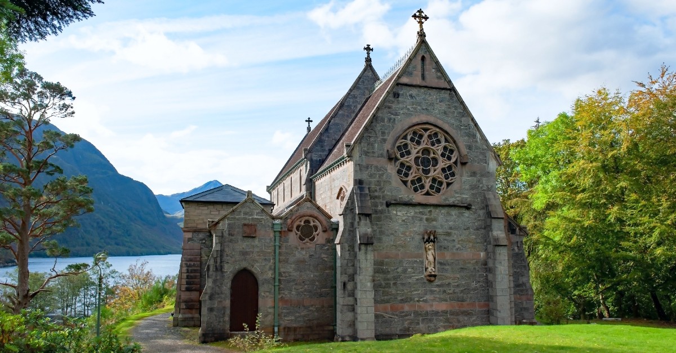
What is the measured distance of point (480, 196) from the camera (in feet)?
71.7

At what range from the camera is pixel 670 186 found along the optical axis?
81.0 ft

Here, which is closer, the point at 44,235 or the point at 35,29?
the point at 35,29

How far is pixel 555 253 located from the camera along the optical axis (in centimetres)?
2944

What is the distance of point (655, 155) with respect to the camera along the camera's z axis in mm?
26094

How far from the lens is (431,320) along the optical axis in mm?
20172

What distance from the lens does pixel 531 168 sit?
35906mm

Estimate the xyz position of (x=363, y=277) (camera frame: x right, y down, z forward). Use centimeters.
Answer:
(100, 397, 1881)

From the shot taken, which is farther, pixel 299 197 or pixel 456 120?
pixel 299 197

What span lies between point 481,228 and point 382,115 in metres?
6.73

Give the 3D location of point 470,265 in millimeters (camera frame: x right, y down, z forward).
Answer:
(5791, 3902, 21062)

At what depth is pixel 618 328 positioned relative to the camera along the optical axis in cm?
1773

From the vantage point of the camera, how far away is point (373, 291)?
1891 cm

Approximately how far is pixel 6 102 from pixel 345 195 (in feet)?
58.8

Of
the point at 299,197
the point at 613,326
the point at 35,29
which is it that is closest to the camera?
the point at 35,29

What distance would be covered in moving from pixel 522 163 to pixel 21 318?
34.0 m

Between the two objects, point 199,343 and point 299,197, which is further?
point 299,197

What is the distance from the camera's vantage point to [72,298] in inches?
2783

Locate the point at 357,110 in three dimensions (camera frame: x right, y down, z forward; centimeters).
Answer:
(117, -400, 2892)

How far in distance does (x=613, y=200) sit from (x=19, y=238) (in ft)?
105

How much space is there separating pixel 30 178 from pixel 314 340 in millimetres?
16179

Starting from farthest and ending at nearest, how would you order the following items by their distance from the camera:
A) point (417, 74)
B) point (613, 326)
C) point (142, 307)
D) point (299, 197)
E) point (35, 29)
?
point (142, 307) → point (299, 197) → point (417, 74) → point (613, 326) → point (35, 29)

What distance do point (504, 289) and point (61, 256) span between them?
2220 centimetres
